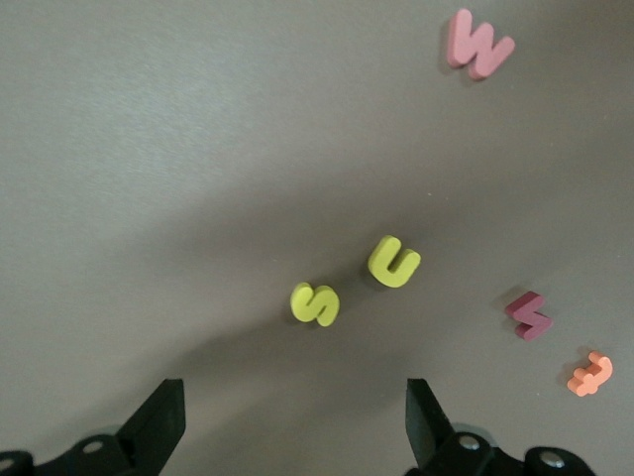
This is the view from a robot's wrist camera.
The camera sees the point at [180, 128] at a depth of 7.0 inches.
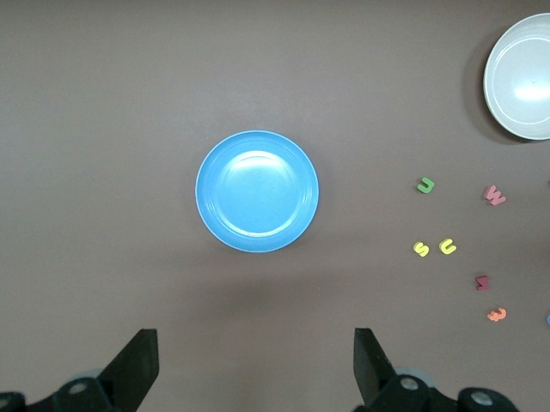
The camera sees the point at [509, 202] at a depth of 22.9 inches.
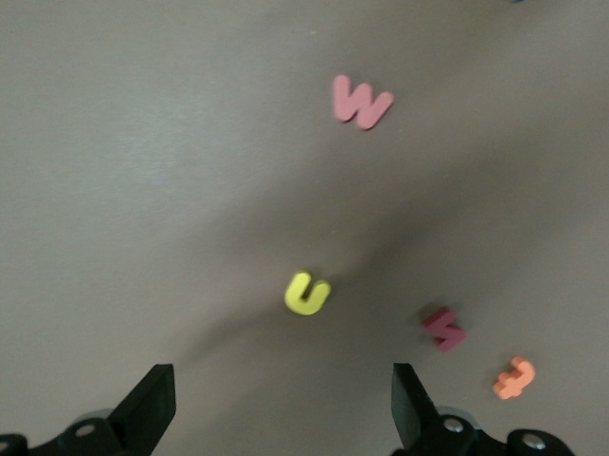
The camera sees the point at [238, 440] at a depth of 9.6 inches.
